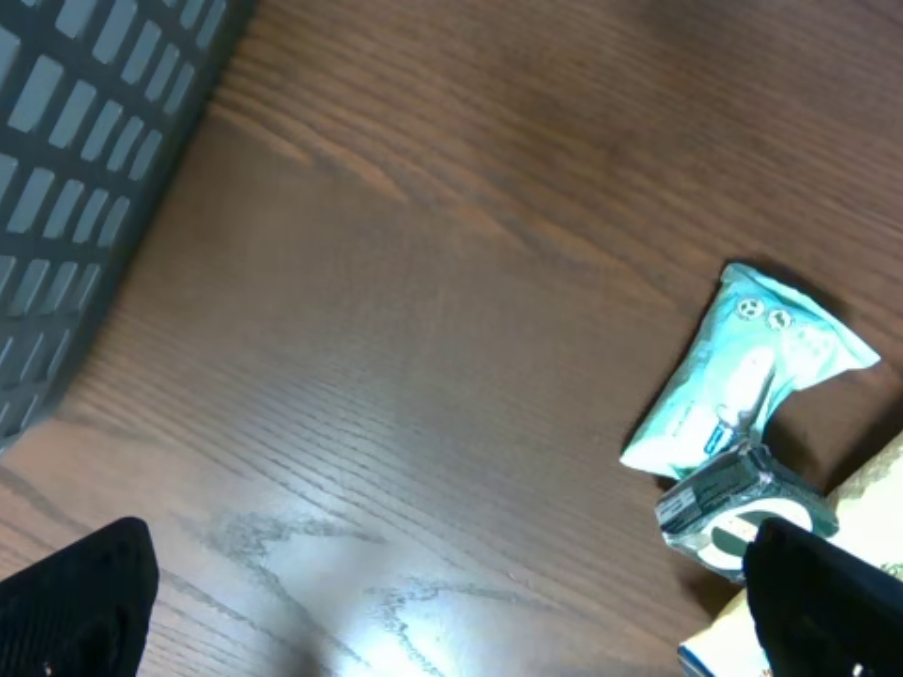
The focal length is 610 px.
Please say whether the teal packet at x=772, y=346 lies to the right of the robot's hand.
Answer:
Yes
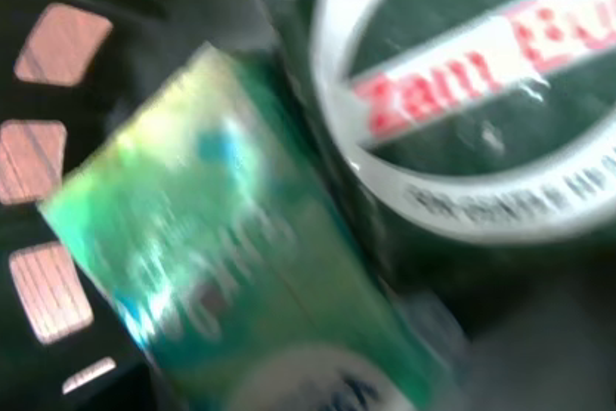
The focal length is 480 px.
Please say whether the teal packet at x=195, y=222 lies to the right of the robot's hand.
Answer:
No
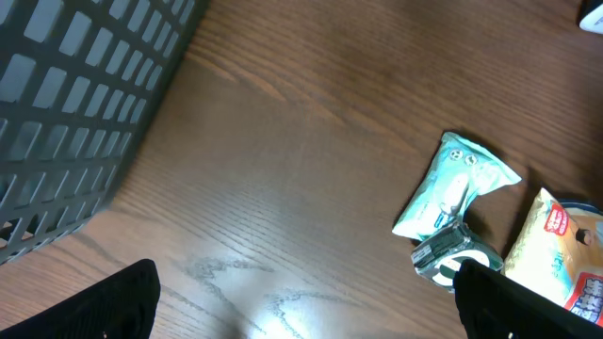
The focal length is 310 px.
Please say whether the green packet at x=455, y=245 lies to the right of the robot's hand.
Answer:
Yes
